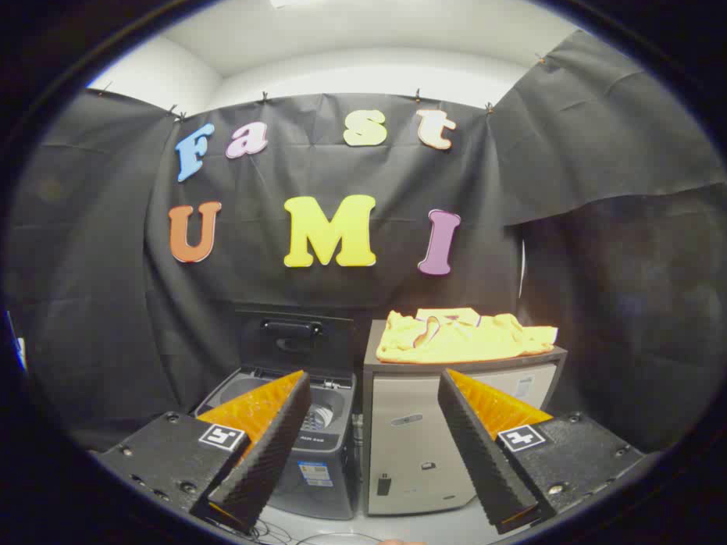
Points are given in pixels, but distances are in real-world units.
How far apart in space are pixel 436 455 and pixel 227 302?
1.009 metres

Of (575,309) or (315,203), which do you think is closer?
(575,309)

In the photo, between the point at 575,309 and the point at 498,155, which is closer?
the point at 575,309

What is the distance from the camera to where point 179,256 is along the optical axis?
3.057 feet

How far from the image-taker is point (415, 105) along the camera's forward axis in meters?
0.948

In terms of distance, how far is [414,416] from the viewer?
377 millimetres

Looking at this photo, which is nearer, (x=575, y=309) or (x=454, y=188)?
(x=575, y=309)

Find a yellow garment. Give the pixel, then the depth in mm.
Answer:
(462, 336), 472 mm

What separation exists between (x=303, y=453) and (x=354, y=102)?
143.8cm

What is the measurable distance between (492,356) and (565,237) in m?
0.646

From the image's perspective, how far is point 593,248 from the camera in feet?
1.720

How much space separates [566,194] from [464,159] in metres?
0.524

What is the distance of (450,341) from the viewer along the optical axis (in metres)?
0.441

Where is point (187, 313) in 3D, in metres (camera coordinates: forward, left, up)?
(0.964, 0.847, -0.216)

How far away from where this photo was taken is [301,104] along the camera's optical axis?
879 mm

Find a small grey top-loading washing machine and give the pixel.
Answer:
(322, 468)

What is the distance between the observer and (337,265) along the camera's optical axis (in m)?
0.989

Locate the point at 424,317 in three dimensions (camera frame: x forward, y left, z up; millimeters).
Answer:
(623, -155, -132)

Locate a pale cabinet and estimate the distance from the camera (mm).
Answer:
(419,453), 385 mm

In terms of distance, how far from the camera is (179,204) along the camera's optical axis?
2.944 ft
